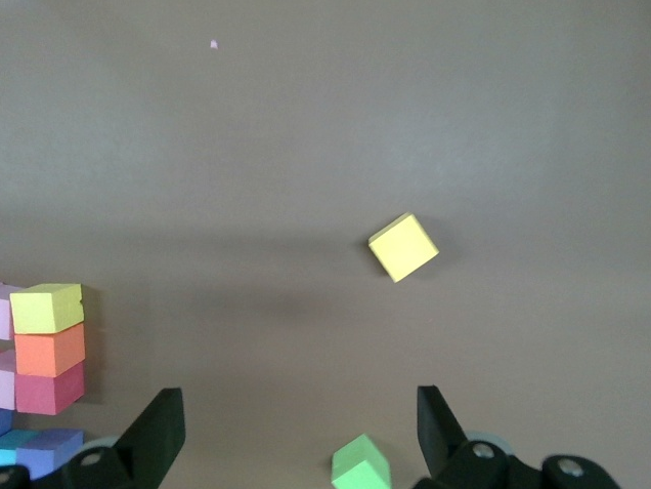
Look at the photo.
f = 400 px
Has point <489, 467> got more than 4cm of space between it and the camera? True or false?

True

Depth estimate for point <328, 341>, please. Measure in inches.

22.8

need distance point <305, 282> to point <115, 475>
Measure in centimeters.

47.6

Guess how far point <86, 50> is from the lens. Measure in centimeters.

56.0

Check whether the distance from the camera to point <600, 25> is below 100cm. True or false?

True

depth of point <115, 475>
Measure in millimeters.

95

